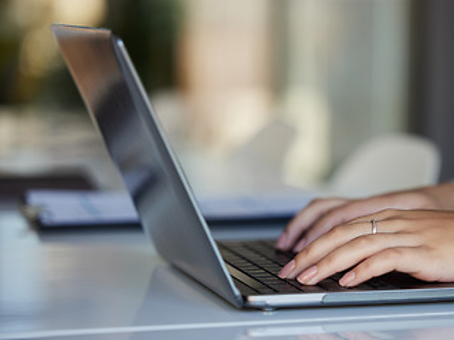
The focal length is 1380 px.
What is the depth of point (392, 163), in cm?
199.9
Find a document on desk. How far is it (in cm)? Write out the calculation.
Pixel: (126, 213)
Endpoints: (24, 210), (311, 199)
Span in pixels = √((311 − 24)² + (210 − 199)²) = 287 px
Physical span ≈ 30.2 cm
Distance = focal length × physical span ÷ span in pixels = 1380 × 30.2 ÷ 287 = 145.2 cm
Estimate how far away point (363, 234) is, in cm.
102.3
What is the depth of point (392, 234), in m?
1.012
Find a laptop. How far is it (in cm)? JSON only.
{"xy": [183, 211], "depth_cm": 97.9}
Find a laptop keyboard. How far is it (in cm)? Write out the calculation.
Pixel: (270, 264)
Endpoints: (223, 257), (395, 288)
Span in pixels = √((395 − 223)² + (288 − 257)²) = 175 px
Physical span ≈ 13.7 cm
Distance = focal length × physical span ÷ span in pixels = 1380 × 13.7 ÷ 175 = 108.0 cm
